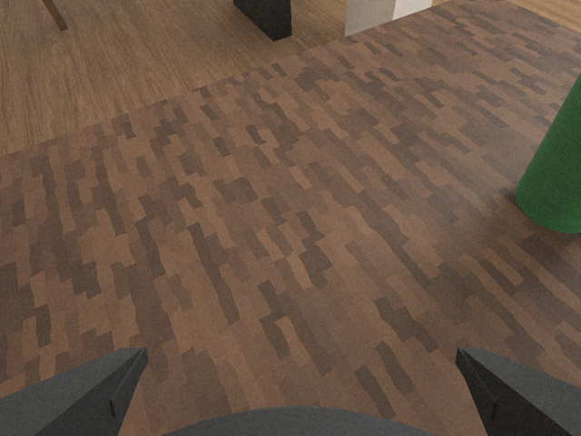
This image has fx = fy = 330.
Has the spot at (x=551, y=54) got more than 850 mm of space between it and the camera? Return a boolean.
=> false
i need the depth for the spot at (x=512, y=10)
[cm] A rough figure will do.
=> The distance between the lens and the spot at (x=512, y=10) is 43 cm.
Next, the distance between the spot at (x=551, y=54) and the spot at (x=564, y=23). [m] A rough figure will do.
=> The distance from the spot at (x=551, y=54) to the spot at (x=564, y=23) is 2.01 m.
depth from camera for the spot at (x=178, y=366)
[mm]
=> Looking through the camera, the spot at (x=178, y=366) is about 203 mm away.
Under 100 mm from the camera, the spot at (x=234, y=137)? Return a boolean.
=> false
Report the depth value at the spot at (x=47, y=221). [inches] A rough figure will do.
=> The spot at (x=47, y=221) has a depth from the camera of 11 in.
